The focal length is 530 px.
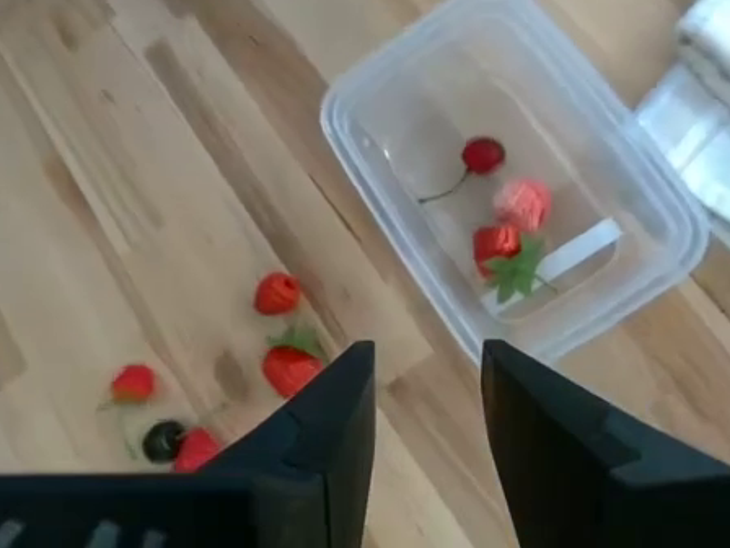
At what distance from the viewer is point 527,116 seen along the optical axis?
11.81 inches

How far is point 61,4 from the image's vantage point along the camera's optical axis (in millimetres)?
393

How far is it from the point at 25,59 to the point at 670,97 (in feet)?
1.421

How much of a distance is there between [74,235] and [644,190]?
35.9cm

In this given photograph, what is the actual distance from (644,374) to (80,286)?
35.0 centimetres

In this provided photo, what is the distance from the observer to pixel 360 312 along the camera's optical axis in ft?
1.017

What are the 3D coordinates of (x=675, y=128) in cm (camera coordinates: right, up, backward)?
(16.1, 7.5, -26.6)

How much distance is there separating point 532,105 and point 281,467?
0.947ft

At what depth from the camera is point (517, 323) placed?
288 millimetres

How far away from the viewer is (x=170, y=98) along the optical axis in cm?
36.0

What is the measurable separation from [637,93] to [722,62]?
43 millimetres

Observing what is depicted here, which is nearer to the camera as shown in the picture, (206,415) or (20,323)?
(206,415)

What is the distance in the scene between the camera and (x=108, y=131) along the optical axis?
36.8 cm

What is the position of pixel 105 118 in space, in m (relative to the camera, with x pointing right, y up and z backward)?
(-0.180, 0.108, -0.370)

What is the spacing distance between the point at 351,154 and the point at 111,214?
188 mm

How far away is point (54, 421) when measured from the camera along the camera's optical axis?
349mm

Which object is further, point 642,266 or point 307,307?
point 307,307

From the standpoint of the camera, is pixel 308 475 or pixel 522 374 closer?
pixel 308 475

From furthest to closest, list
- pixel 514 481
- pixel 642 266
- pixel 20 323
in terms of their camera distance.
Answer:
pixel 20 323, pixel 642 266, pixel 514 481

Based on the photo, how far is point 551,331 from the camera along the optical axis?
28.3 centimetres

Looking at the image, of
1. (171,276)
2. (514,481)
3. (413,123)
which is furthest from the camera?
(171,276)

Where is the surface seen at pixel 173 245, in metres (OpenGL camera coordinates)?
(-0.123, 0.018, -0.344)

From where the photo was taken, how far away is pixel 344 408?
0.244 feet
